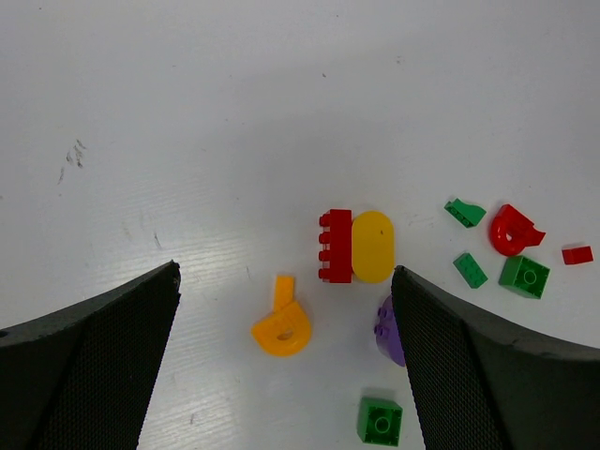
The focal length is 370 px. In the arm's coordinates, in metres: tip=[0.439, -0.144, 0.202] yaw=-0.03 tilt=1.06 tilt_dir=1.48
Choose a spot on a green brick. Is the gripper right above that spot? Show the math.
Green brick: pixel (380, 416)
Spot straight below the gripper: (268, 281)
Offset right in the image ≈ 0.098 m
Offset up in the image ≈ -0.113 m
Image right, in the arm's axes = (cos(yaw), sin(yaw)) = (cos(-0.03), sin(-0.03)) = (1.000, -0.030)
Image up, in the arm's axes = (-sin(yaw), cos(yaw)) = (0.030, 1.000)
Move = offset right * image right + offset up * image up = 0.098 * (1.000, -0.030) + (-0.113) * (0.030, 1.000) = (0.095, -0.116) m
Goal = tip + move = (0.439, -0.144) + (0.095, -0.116) = (0.534, -0.260) m
Length of the move = sqrt(0.095^2 + (-0.116)^2) = 0.150 m
Lined up (within 0.02 m)? 0.150 >= 0.02, so no
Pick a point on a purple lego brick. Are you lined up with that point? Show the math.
Purple lego brick: pixel (386, 330)
Spot straight below the gripper: (268, 281)
Offset right in the image ≈ 0.102 m
Offset up in the image ≈ -0.040 m
Image right, in the arm's axes = (cos(yaw), sin(yaw)) = (cos(-0.03), sin(-0.03)) = (1.000, -0.030)
Image up, in the arm's axes = (-sin(yaw), cos(yaw)) = (0.030, 1.000)
Move = offset right * image right + offset up * image up = 0.102 * (1.000, -0.030) + (-0.040) * (0.030, 1.000) = (0.101, -0.043) m
Goal = tip + move = (0.439, -0.144) + (0.101, -0.043) = (0.540, -0.187) m
Length of the move = sqrt(0.101^2 + (-0.043)^2) = 0.110 m
Lined up (within 0.02 m)? 0.110 >= 0.02, so no
